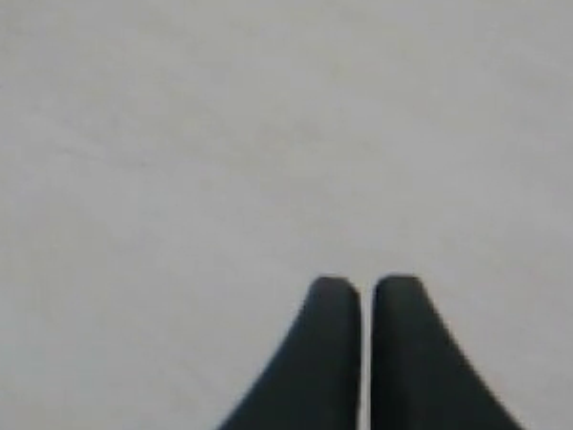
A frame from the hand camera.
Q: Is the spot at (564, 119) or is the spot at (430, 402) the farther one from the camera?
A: The farther one is the spot at (564, 119).
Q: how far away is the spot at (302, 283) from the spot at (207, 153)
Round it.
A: Close to 0.06m.
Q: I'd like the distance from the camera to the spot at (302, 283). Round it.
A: It's 0.30m away.
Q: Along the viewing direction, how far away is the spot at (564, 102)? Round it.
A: I'd estimate 0.35m.
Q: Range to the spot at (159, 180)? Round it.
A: It's roughly 0.33m from the lens.
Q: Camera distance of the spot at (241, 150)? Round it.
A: The depth is 0.34m.
